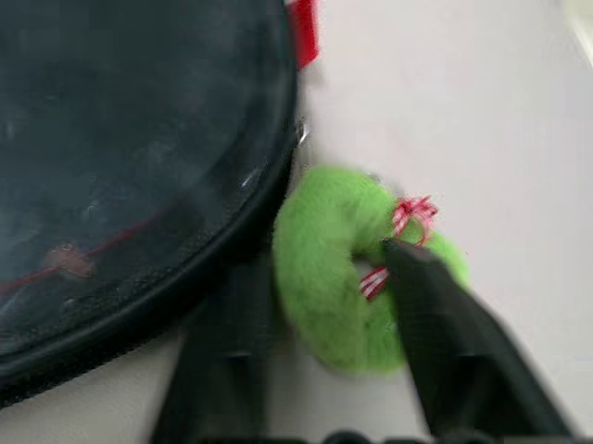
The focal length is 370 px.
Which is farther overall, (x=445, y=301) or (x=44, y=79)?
(x=44, y=79)

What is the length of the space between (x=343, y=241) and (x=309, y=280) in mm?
18

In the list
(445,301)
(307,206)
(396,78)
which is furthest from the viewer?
(396,78)

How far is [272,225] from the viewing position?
10.1cm

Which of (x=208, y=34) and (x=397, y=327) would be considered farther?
(x=208, y=34)

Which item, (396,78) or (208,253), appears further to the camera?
(396,78)

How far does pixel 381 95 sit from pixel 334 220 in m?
0.089

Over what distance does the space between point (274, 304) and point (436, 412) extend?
4.3 centimetres

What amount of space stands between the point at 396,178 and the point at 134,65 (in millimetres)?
103

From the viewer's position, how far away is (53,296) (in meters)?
0.077

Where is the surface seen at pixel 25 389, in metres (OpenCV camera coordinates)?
(-0.060, 0.038, 0.082)

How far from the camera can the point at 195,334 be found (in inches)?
2.53

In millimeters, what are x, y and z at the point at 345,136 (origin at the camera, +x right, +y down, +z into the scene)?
(21, -34, 144)

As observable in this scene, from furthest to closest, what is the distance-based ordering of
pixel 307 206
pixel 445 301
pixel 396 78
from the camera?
pixel 396 78 → pixel 307 206 → pixel 445 301

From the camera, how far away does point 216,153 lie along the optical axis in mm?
105

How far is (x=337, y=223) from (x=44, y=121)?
0.080 meters

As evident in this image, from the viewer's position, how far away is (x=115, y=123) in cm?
9.8

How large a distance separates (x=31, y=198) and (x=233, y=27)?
0.083 metres

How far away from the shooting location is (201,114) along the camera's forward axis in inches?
4.25

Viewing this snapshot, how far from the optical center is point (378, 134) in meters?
0.154

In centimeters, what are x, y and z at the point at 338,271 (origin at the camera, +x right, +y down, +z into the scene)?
(1.2, 1.3, 9.2)

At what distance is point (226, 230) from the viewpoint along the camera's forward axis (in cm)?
9.1

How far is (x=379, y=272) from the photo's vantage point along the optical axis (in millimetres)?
107
